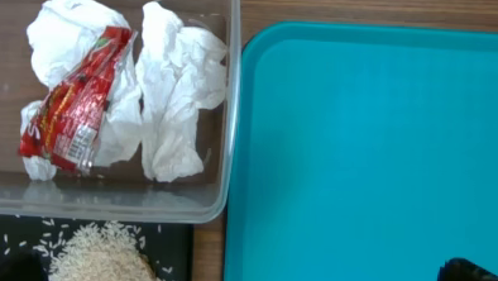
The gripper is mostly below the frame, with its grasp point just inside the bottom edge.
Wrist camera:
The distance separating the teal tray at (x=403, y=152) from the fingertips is 320 millimetres.
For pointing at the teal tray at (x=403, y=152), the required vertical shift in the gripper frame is down.
